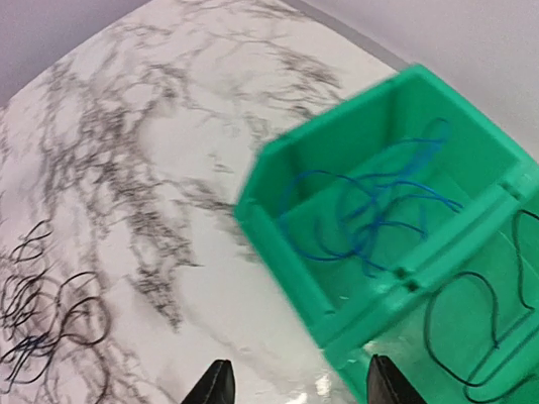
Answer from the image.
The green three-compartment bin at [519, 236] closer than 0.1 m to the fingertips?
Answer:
No
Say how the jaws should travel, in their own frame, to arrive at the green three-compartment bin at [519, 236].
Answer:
Right by 0.168 m / down by 0.038 m / forward by 0.130 m
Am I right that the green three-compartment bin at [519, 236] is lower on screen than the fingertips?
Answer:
No
